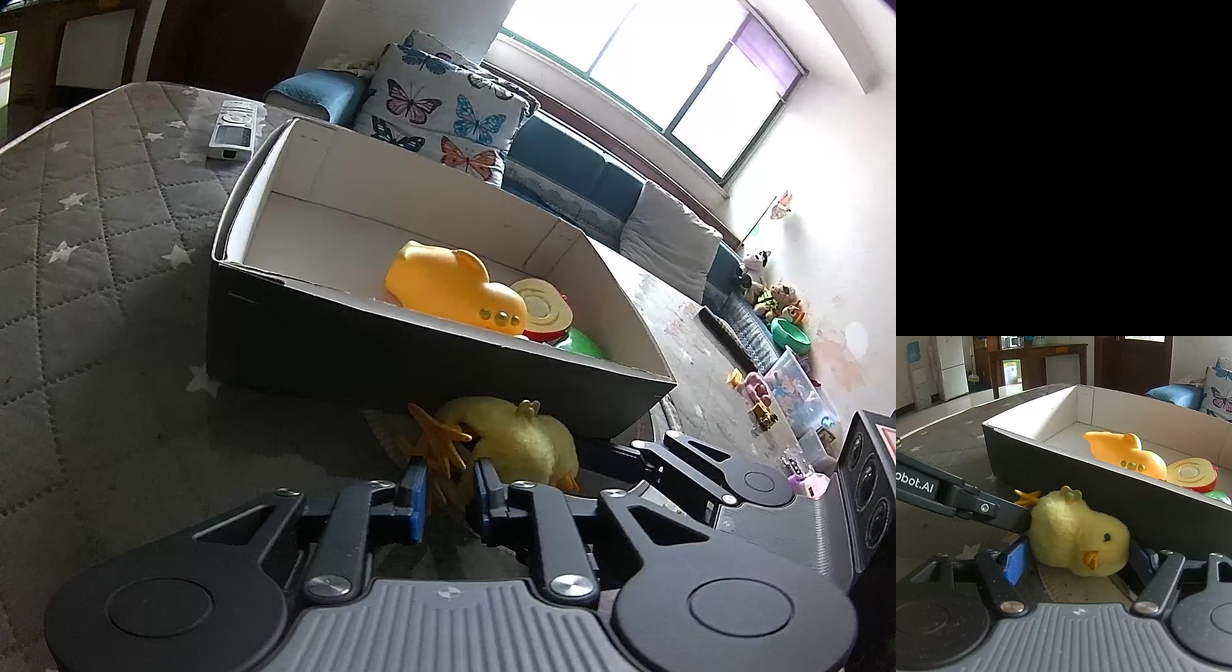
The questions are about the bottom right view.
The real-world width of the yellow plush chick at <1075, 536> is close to 6.2 centimeters.
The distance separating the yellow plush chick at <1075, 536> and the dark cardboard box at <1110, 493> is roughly 5.7 centimeters.
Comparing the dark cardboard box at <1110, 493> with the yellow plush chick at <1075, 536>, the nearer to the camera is the yellow plush chick.
